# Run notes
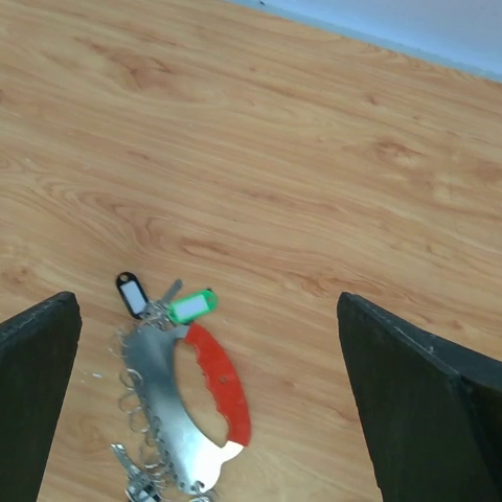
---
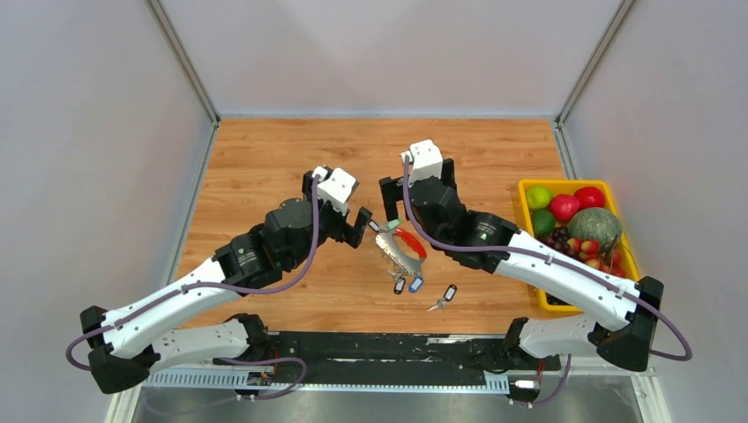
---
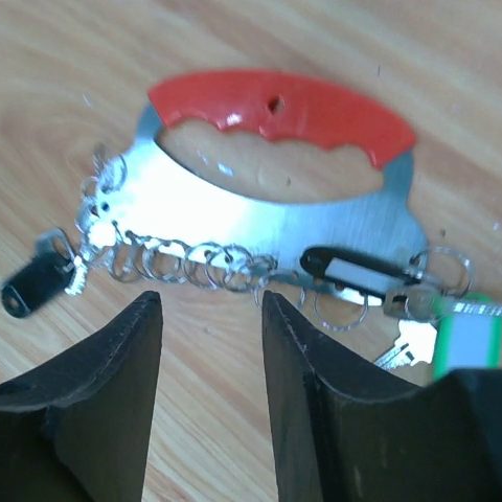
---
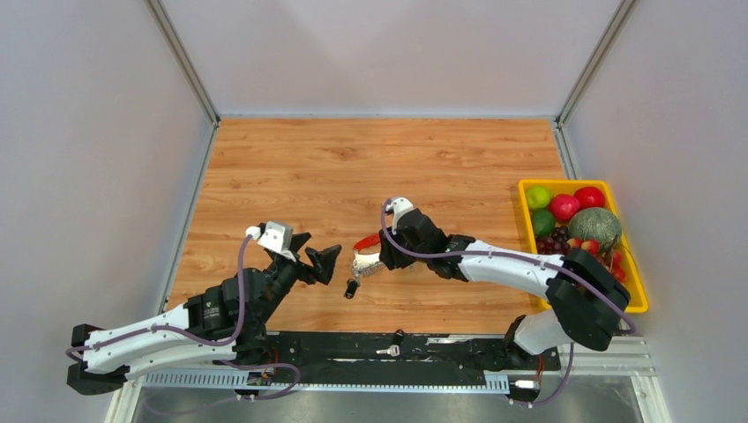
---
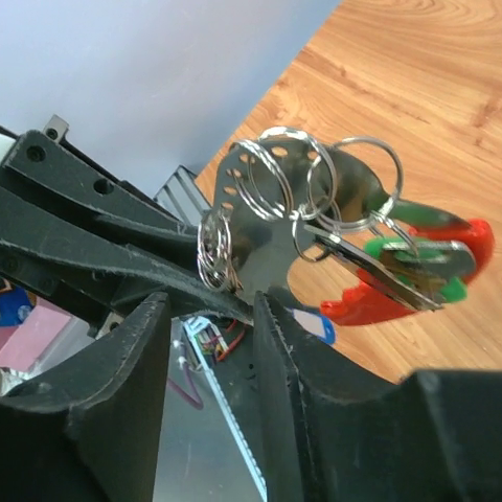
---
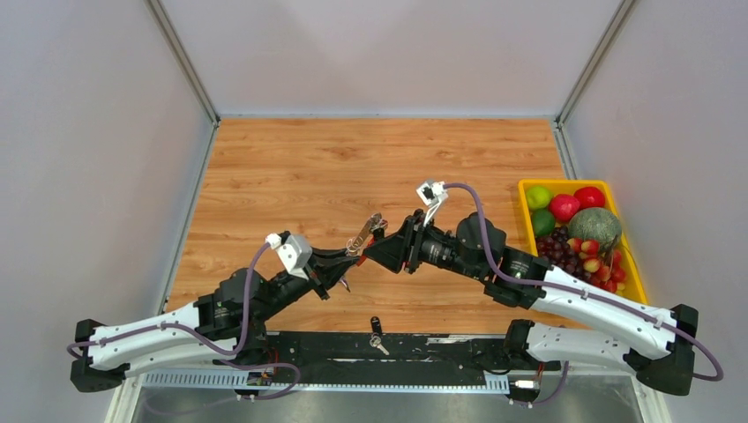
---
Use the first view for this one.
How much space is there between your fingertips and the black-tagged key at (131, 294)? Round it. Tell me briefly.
29 cm from the fingertips.

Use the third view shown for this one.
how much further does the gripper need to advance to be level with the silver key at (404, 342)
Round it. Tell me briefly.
The silver key at (404, 342): 1 cm.

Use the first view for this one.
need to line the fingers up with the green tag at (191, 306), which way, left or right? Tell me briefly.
Left, that's it.

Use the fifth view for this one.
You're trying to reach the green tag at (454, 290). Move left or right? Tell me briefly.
Right, as far as I can tell.

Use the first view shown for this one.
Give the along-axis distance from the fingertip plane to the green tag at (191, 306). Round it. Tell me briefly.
The green tag at (191, 306): 15 cm.

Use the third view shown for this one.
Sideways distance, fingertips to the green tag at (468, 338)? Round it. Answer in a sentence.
My estimate is 11 cm to the right.

